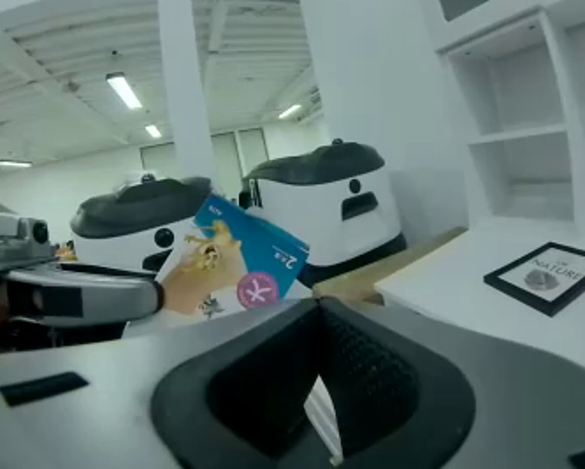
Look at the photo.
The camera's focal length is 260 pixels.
The depth of the surface at (169, 41) is 125 cm.
Of the surface at (389, 245) and the surface at (468, 118), the more distant from the viewpoint is the surface at (389, 245).
Looking through the camera, the surface at (547, 209) is about 55 cm away.
The surface at (450, 79) appears at a camera distance of 53 cm.
Between the surface at (95, 27) and the surface at (526, 13), the object deeper in the scene is the surface at (95, 27).
